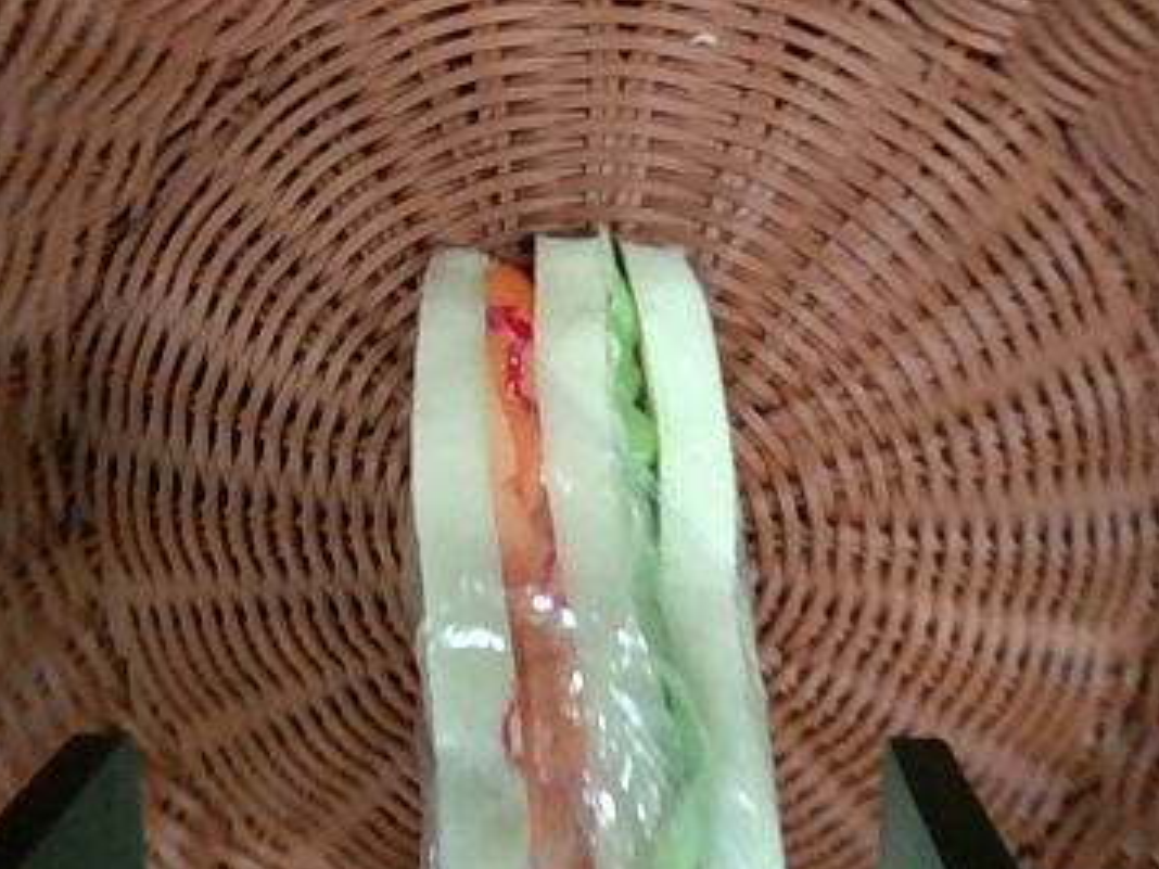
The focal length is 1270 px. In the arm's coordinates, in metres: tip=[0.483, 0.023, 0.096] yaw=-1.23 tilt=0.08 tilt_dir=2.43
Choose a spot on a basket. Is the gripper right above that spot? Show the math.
Basket: at (1095, 369)
Where the gripper would land: (536, 697)
Error right in the picture ≈ 0.096 m
Error up in the picture ≈ 0.033 m
Picture right, in the arm's axes = (cos(yaw), sin(yaw)) = (cos(-1.23), sin(-1.23)) = (0.334, -0.942)
Picture up, in the arm's axes = (-sin(yaw), cos(yaw)) = (0.942, 0.334)
Move = error right * picture right + error up * picture up = 0.096 * (0.334, -0.942) + 0.033 * (0.942, 0.334) = (0.063, -0.079) m
New position = tip + move = (0.483, 0.023) + (0.063, -0.079) = (0.546, -0.056) m
Length of the move = sqrt(0.063^2 + (-0.079)^2) = 0.101 m
Lined up (within 0.02 m)? 0.101 >= 0.02, so no
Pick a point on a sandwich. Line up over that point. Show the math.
Sandwich: at (587, 678)
Where the gripper would land: (536, 697)
Error right in the picture ≈ 0.008 m
Error up in the picture ≈ 0.000 m
Picture right, in the arm's axes = (cos(yaw), sin(yaw)) = (cos(-1.23), sin(-1.23)) = (0.334, -0.942)
Picture up, in the arm's axes = (-sin(yaw), cos(yaw)) = (0.942, 0.334)
Move = error right * picture right + error up * picture up = 0.008 * (0.334, -0.942) + 0.000 * (0.942, 0.334) = (0.003, -0.008) m
New position = tip + move = (0.483, 0.023) + (0.003, -0.008) = (0.486, 0.015) m
Length of the move = sqrt(0.003^2 + (-0.008)^2) = 0.009 m
Lined up already (within 0.02 m)? 0.009 < 0.02, so yes
